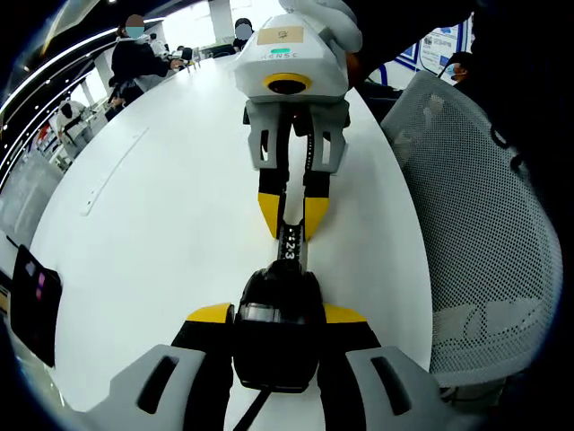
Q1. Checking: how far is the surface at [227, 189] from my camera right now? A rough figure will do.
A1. The camera is 0.24 m from the surface at [227, 189].

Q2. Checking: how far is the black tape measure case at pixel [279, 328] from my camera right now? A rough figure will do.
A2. The camera is 0.07 m from the black tape measure case at pixel [279, 328].

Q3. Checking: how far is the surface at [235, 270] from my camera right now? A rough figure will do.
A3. The camera is 0.18 m from the surface at [235, 270].

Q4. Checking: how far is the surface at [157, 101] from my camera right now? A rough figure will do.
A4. The camera is 0.58 m from the surface at [157, 101].

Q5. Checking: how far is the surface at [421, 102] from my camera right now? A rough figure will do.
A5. The camera is 0.21 m from the surface at [421, 102].

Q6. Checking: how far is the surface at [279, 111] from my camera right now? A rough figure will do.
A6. The camera is 0.14 m from the surface at [279, 111].

